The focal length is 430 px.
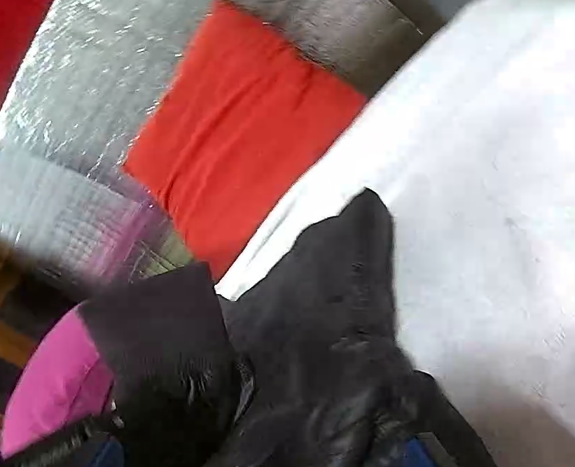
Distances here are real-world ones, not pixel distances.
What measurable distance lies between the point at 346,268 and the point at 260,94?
1.638 ft

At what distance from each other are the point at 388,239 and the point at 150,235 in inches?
31.50

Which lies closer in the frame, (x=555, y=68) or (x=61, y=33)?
(x=555, y=68)

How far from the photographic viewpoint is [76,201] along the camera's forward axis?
0.912m

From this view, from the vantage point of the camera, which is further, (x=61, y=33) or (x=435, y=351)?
(x=61, y=33)

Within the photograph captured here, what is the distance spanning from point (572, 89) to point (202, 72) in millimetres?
654

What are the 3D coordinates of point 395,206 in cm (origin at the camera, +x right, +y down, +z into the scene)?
(7.9, -2.2, 31.1)

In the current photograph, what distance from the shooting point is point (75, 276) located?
39.39 inches

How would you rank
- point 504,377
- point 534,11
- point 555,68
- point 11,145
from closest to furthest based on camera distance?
point 504,377 < point 555,68 < point 534,11 < point 11,145

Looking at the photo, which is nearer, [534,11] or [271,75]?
[534,11]

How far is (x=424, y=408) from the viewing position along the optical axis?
161 millimetres

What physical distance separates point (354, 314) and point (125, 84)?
77.0 centimetres

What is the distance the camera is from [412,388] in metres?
0.169

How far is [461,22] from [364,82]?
1.285 feet

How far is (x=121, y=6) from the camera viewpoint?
2.362 feet

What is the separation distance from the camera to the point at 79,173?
2.891ft

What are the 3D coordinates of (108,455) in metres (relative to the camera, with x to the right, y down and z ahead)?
(-0.044, 0.054, 0.090)

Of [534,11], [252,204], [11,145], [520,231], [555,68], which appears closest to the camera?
[520,231]

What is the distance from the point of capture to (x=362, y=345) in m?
0.194

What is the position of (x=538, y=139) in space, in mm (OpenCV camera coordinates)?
(143, -60, 215)

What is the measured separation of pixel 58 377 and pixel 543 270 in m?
0.612

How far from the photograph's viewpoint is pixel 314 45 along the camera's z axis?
784mm

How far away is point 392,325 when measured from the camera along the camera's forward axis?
0.727 feet
